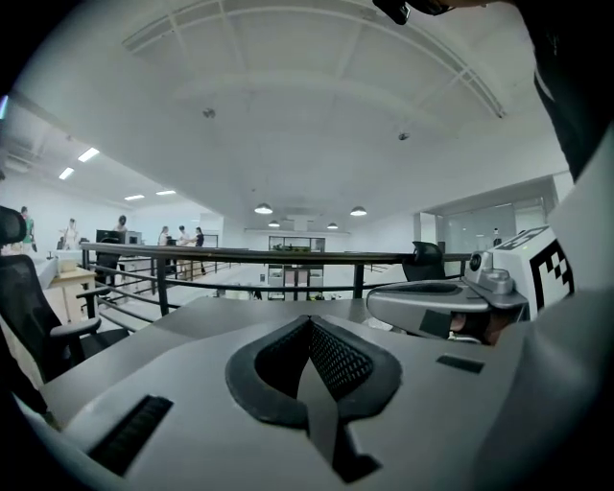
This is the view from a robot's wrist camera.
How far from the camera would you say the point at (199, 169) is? The camera is 277.2 cm from the point at (199, 169).
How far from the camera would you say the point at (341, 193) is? The camera is 540.9 cm from the point at (341, 193).
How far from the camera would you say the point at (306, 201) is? The camera is 617.2 cm from the point at (306, 201).
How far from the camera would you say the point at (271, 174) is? The camera is 416.9 cm from the point at (271, 174).
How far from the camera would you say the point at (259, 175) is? The camera is 413.6 cm from the point at (259, 175).
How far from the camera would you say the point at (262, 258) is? The camera is 85.3 cm from the point at (262, 258).
